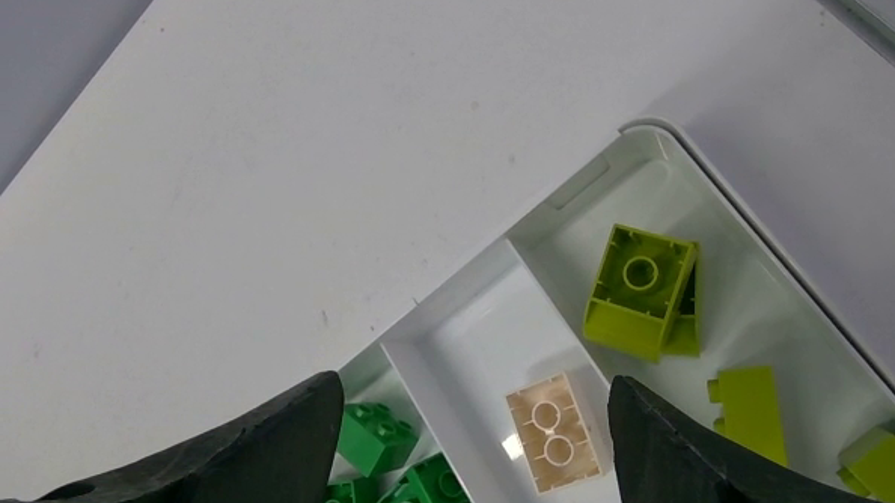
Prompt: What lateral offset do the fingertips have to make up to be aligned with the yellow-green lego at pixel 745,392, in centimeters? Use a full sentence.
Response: Lining my fingers up with the yellow-green lego at pixel 745,392 takes a sideways move of 9.9 cm to the right.

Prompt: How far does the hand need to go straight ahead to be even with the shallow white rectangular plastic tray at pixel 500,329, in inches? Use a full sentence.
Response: Ignoring sideways offset, the shallow white rectangular plastic tray at pixel 500,329 is ahead of the fingertips along the gripper's axis by 4.1 in.

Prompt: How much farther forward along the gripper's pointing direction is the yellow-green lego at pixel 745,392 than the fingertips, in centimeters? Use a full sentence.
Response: The remaining forward travel before the fingers are even with the yellow-green lego at pixel 745,392 is 3.9 cm.

